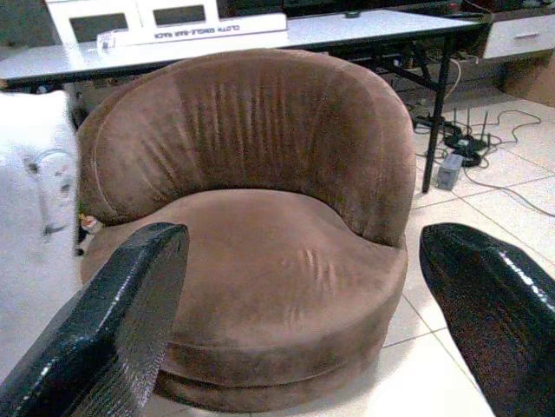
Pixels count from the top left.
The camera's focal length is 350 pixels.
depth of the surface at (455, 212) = 56.8 inches.
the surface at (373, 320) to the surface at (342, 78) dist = 22.4 inches.
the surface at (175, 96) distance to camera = 38.1 inches.
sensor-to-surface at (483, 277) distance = 2.9 inches.
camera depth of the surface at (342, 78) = 34.3 inches.
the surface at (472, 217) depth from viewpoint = 55.3 inches.
